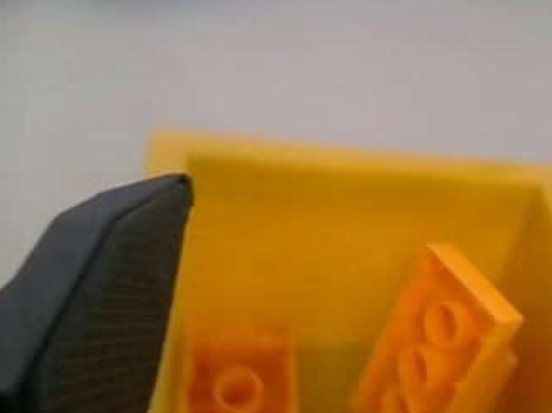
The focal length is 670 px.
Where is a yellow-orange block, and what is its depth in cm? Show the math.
Position in the image: (434, 363)
Edges: (379, 342), (490, 403)
Apparent span = sqrt((490 - 379)^2 + (403 - 342)^2) = 127 px
Real span: about 3.4 cm
Depth = focal length * real span / apparent span = 670 * 3.4 / 127 = 17.9 cm
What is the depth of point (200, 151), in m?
0.175
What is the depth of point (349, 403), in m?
0.200
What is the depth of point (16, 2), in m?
0.360
